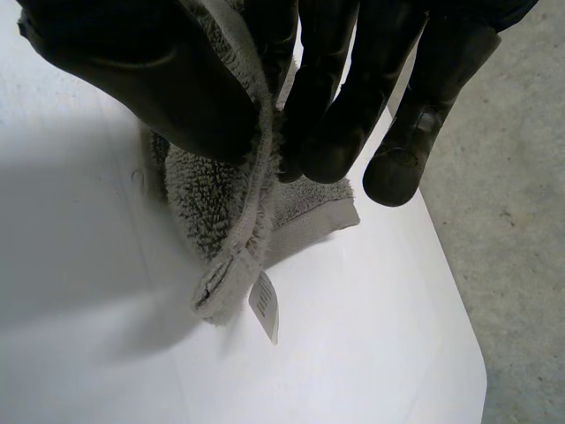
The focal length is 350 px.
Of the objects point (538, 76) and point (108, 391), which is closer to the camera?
point (108, 391)

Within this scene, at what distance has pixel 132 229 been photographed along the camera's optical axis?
0.476 feet

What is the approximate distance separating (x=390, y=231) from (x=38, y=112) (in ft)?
1.199

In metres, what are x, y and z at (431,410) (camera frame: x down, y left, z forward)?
(0.198, -0.150, 0.340)

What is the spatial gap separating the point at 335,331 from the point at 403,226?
0.258m

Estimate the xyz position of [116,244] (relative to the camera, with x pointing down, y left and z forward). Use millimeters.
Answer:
(14, 65, 138)

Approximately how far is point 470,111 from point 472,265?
0.250 meters

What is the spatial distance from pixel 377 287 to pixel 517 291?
1.149 ft

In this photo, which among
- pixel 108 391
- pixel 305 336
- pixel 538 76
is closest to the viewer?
pixel 108 391

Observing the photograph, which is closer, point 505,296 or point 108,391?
point 108,391

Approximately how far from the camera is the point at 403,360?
325mm

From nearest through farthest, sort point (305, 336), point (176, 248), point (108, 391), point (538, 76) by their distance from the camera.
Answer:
point (108, 391)
point (176, 248)
point (305, 336)
point (538, 76)

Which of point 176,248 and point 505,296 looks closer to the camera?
point 176,248

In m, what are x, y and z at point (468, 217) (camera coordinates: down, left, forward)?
(0.014, -0.311, 0.569)

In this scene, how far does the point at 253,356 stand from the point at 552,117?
0.551m

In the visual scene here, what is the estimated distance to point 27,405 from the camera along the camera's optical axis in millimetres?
104

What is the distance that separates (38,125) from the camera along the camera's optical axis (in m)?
0.129

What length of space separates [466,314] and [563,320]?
0.128 m

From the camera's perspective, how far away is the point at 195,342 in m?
0.153

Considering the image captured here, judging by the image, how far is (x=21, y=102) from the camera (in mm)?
127

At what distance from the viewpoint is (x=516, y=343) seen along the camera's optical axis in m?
0.542

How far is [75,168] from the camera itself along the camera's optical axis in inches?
5.30

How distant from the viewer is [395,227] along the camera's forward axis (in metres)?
0.435
